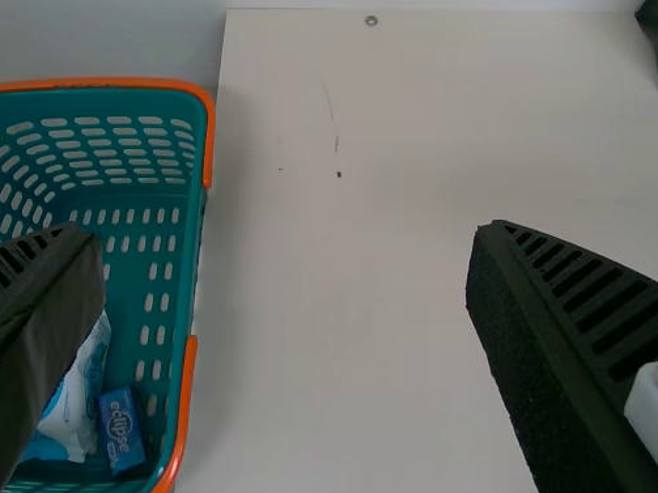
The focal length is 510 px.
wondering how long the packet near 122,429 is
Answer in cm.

7.7 centimetres

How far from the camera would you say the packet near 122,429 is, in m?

0.504 metres

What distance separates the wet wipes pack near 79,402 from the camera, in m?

0.493 metres

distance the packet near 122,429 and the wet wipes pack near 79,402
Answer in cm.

5.1 centimetres

